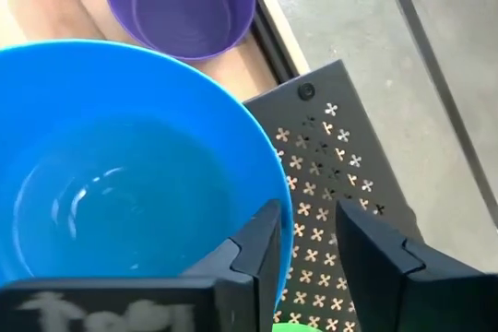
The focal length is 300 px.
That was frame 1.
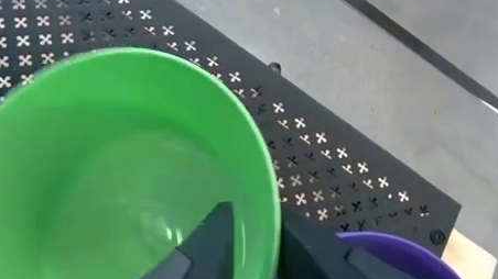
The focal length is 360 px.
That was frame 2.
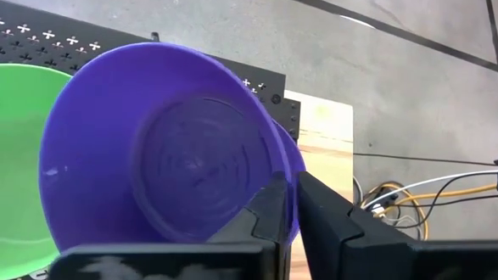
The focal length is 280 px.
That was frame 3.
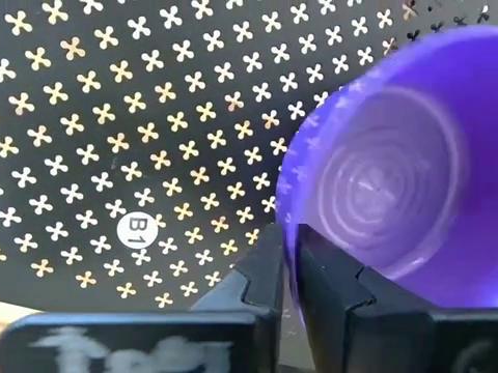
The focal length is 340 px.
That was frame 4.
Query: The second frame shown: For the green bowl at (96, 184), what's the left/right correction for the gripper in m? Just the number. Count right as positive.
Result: -0.062
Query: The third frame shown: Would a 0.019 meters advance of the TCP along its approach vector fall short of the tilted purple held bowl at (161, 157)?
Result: Yes
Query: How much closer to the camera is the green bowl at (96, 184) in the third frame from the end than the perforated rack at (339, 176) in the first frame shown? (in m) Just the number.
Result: 0.025
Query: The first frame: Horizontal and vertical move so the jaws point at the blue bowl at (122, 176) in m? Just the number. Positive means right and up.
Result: [-0.082, 0.005]
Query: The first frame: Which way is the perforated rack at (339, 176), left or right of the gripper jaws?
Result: right
